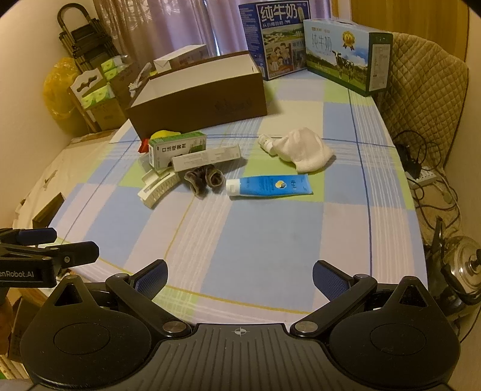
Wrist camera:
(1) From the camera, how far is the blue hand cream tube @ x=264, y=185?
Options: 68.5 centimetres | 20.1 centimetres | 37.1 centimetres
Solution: 37.1 centimetres
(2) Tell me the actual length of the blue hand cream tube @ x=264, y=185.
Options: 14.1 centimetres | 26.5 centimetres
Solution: 14.1 centimetres
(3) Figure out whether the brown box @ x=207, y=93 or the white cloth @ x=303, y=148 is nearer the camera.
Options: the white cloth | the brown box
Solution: the white cloth
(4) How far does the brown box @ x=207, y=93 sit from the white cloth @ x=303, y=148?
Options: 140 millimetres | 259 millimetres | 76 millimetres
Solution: 259 millimetres
